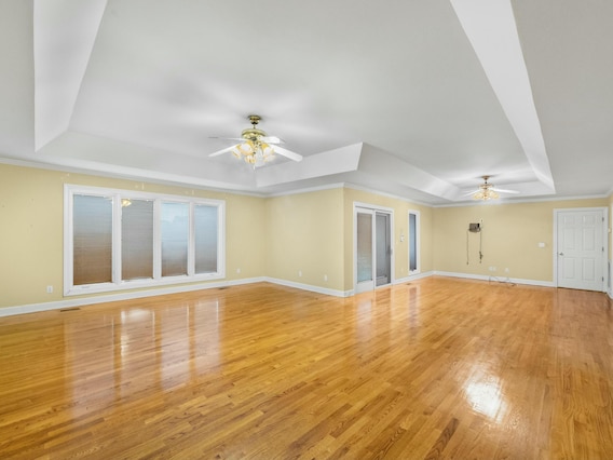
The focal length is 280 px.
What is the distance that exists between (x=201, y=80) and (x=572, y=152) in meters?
4.73

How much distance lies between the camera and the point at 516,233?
8424 mm

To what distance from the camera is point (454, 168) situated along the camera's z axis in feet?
20.0

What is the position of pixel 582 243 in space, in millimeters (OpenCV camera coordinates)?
(7195, 350, 7499)

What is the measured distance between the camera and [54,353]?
10.7 feet

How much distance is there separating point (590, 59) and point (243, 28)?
89.5 inches

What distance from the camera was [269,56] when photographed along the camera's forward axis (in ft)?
7.81

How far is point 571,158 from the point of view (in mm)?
4082

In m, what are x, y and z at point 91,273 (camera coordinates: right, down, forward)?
(-4.33, 0.88, 5.60)

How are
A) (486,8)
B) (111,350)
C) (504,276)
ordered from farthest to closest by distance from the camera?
(504,276)
(111,350)
(486,8)

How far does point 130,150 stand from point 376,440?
5346mm

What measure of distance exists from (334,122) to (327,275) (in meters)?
3.85

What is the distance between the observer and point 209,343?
11.7ft

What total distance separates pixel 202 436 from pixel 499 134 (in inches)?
194

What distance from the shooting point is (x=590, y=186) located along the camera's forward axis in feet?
20.7

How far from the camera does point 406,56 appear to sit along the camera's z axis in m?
2.35

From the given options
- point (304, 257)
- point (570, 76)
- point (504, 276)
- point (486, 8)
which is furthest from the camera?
point (504, 276)

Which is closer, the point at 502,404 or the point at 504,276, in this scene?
the point at 502,404

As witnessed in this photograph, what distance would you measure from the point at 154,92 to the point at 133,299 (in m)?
4.60

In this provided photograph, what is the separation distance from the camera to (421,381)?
2.70 m

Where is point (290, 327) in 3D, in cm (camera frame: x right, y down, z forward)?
(-24, 147, 425)

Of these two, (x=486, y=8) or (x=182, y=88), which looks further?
(x=182, y=88)

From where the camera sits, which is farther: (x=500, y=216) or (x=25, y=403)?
(x=500, y=216)
